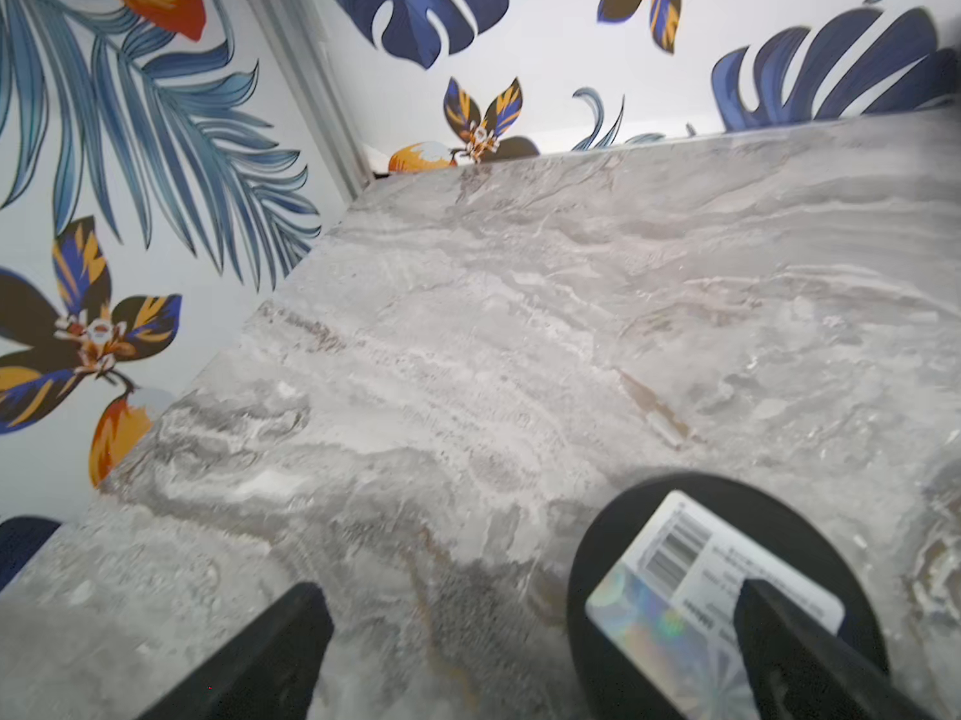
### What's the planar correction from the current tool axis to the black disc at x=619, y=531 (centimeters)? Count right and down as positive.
+2.8, +2.1

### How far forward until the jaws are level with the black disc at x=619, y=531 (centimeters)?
4.1

